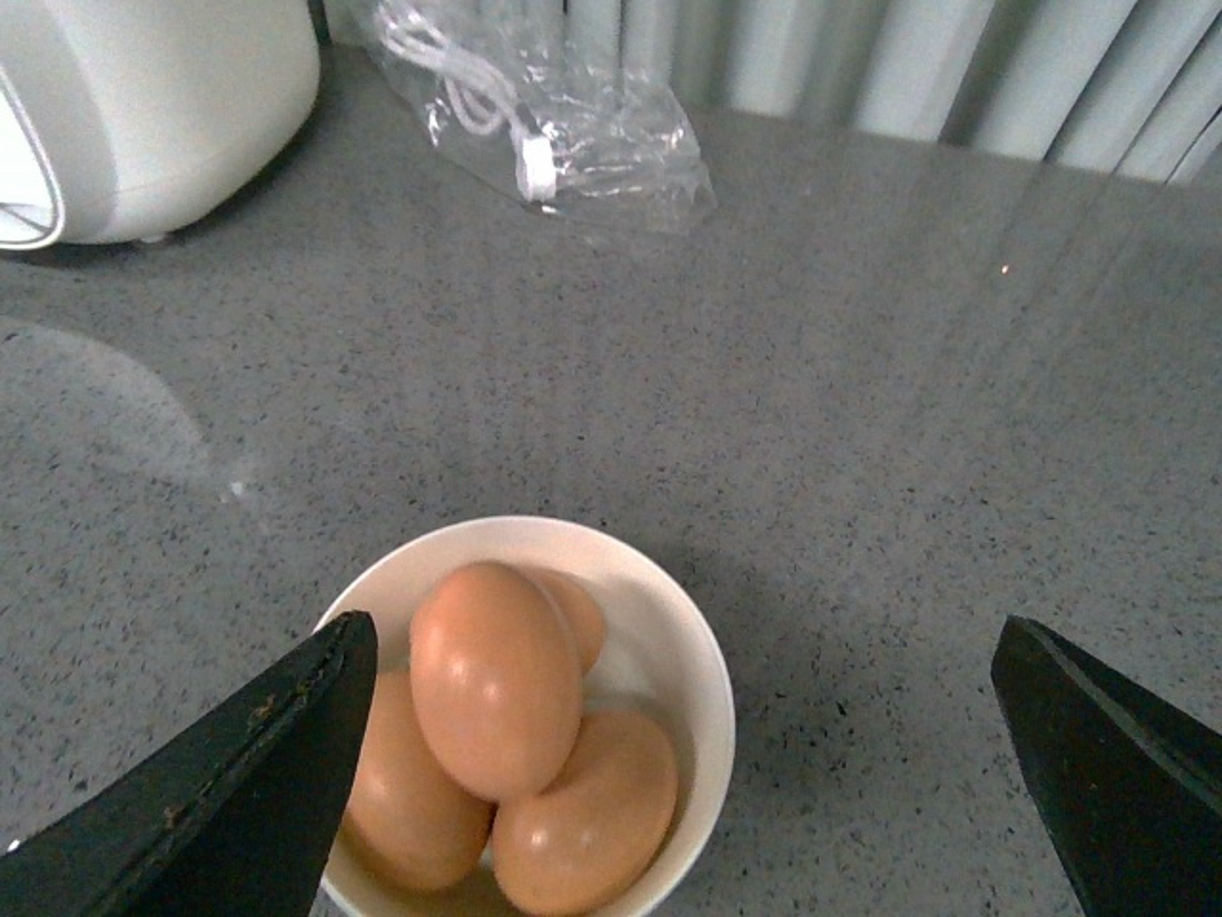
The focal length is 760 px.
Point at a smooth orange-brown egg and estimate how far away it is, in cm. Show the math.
Location: (569, 845)
Opposite edges: (553, 784), (644, 869)
Size in the image = √((644 − 553)² + (869 − 784)²) = 125 px
True size ≈ 3.0 cm
Distance = focal length × true size ÷ size in the image = 760 × 3.0 ÷ 125 = 18.2 cm
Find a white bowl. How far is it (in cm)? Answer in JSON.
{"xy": [659, 667], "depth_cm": 23.6}
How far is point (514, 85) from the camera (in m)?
0.443
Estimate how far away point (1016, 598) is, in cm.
28.9
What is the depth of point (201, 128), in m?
0.339
